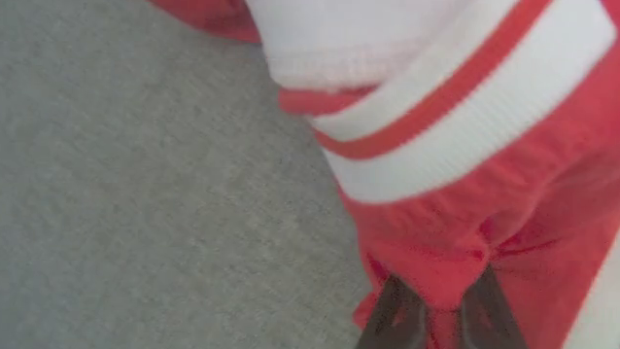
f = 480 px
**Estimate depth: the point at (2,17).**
0.167 m

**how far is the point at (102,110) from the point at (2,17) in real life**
0.044 m

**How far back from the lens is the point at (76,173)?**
0.155 m

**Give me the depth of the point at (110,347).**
0.146 m

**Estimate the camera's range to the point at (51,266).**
0.154 m

